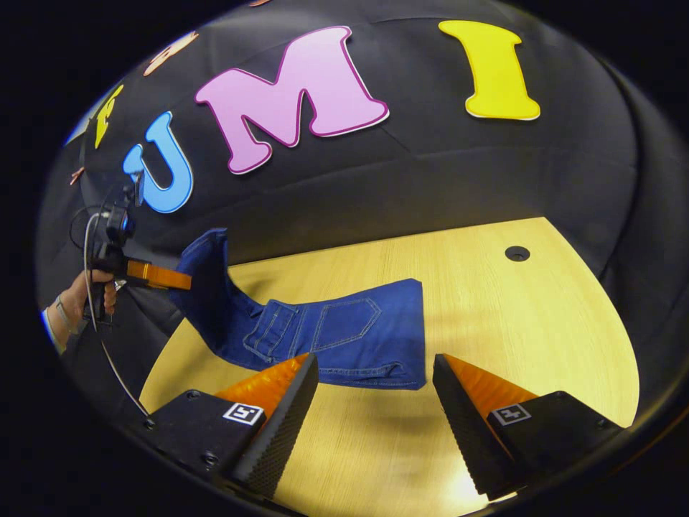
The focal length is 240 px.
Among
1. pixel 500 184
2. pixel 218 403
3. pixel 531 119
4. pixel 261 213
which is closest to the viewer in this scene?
pixel 218 403

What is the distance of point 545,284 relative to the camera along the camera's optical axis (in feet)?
1.022

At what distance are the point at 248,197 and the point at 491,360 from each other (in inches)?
26.29

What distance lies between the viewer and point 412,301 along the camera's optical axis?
0.376 metres

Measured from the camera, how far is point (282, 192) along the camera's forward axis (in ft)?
1.765

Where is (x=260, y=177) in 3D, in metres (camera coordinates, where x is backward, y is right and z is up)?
(-0.513, -0.213, 0.226)

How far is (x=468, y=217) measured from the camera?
1.677ft

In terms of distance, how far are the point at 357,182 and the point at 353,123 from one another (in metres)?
0.155

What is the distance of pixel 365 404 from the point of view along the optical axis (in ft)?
0.914

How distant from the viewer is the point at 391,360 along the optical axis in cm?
29.3

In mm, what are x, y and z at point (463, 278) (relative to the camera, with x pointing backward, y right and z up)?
(-417, 238, -45)

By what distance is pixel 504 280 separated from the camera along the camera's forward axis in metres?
0.367

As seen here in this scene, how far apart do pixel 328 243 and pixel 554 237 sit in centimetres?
61.2

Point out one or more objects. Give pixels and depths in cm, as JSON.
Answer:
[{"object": "wood-grain counter", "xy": [516, 323], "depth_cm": 28.9}]

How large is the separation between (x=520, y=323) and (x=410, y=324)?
195 millimetres

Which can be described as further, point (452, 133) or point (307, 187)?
point (307, 187)

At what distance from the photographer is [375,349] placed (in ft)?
1.040

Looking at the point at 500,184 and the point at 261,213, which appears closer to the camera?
the point at 500,184
